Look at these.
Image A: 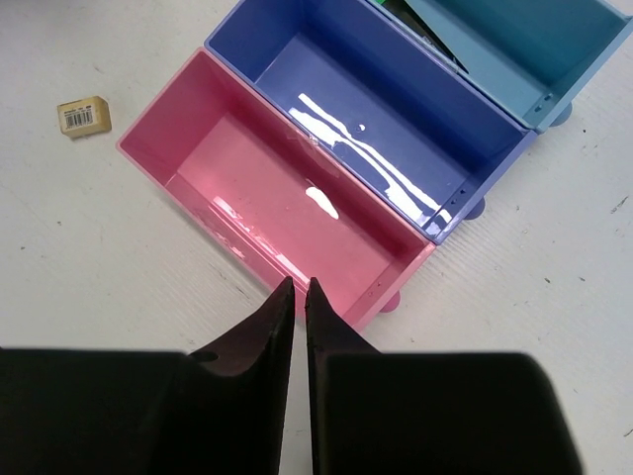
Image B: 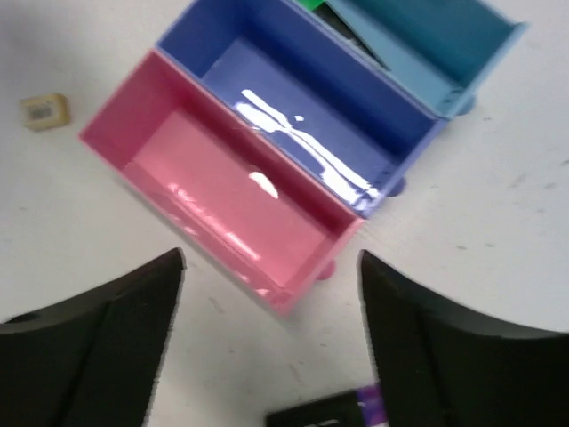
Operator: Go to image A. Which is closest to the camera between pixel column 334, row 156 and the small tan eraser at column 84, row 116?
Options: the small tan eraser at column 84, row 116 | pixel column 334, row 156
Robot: pixel column 334, row 156
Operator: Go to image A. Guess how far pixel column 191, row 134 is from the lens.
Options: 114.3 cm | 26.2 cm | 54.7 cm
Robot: 26.2 cm
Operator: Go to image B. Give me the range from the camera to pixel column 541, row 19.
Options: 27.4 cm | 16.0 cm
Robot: 27.4 cm
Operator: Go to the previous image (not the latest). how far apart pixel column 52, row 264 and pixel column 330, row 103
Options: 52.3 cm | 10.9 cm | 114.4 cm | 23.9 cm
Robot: 23.9 cm
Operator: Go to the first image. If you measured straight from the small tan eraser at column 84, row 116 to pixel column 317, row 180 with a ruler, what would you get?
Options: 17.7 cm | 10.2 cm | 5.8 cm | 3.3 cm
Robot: 17.7 cm
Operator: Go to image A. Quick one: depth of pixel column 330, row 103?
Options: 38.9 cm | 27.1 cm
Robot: 27.1 cm
